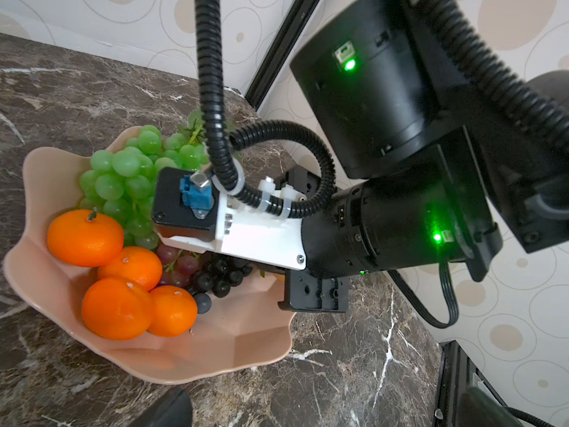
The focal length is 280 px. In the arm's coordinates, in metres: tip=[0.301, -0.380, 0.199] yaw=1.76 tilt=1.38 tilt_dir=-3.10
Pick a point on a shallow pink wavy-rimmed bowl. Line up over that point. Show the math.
Shallow pink wavy-rimmed bowl: pixel (230, 349)
Spot straight below the gripper: below the picture
Gap right in the picture ≈ 0.012 m
Gap up in the picture ≈ 0.091 m
Picture right, in the arm's axes = (cos(yaw), sin(yaw)) = (cos(1.76), sin(1.76)) = (-0.188, 0.982)
Picture up, in the arm's axes = (-sin(yaw), cos(yaw)) = (-0.982, -0.188)
Move = gap right × picture right + gap up × picture up = 0.012 × (-0.188, 0.982) + 0.091 × (-0.982, -0.188) = (-0.092, -0.005) m
New position = tip + move = (0.301, -0.380) + (-0.092, -0.005) = (0.209, -0.385) m
Distance to move = √((-0.092)² + (-0.005)²) = 0.092 m
Already lined up (within 0.02 m)? 0.092 ≥ 0.02, so no
